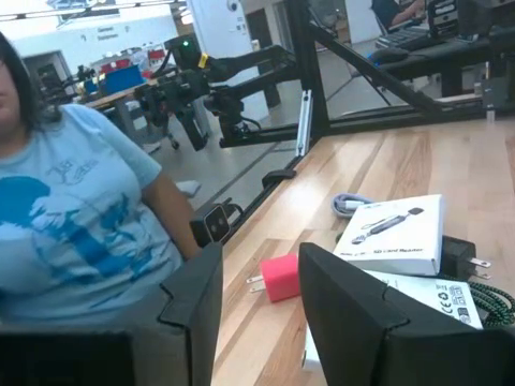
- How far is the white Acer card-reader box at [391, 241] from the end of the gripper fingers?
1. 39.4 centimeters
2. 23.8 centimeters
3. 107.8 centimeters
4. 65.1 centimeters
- 2
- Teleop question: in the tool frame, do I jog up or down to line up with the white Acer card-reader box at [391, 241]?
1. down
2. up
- 1
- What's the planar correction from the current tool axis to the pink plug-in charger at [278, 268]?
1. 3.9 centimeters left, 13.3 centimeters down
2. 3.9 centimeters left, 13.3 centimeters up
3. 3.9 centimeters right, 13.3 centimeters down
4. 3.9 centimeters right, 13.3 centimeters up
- 3
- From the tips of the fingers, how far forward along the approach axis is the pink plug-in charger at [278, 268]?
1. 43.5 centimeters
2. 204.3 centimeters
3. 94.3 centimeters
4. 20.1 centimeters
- 4
